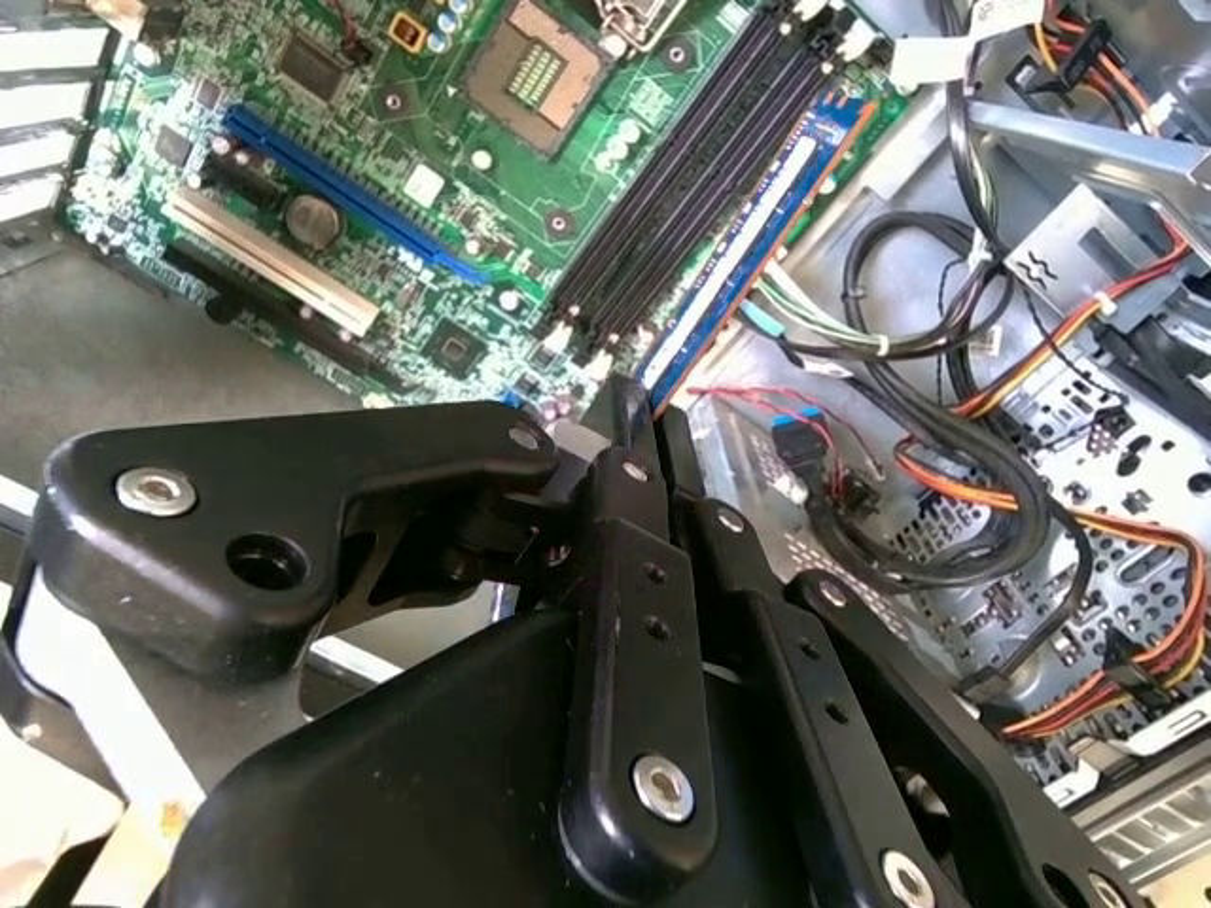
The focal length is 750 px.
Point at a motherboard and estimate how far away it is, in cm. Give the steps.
Pixel: (447, 199)
Edges: (67, 208), (820, 208)
Apparent span = 820 − 67 = 753 px
True span ≈ 30.4 cm
Depth = focal length × true span ÷ apparent span = 750 × 30.4 ÷ 753 = 30.3 cm
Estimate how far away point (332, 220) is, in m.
0.297
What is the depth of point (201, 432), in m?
0.078
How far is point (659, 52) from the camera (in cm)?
27.3
